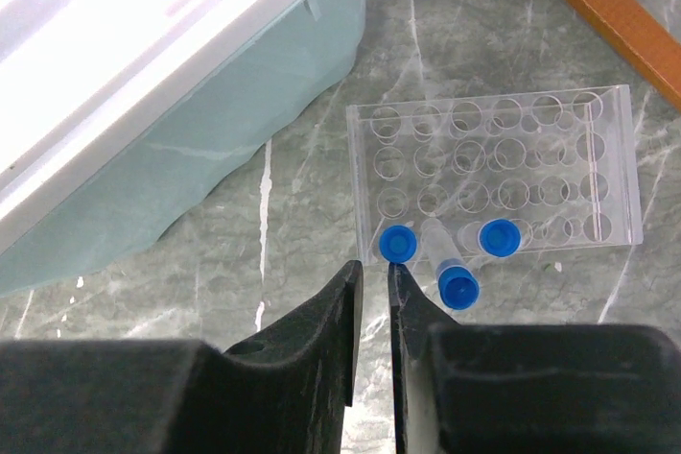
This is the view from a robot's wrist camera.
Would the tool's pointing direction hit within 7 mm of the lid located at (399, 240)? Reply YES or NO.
NO
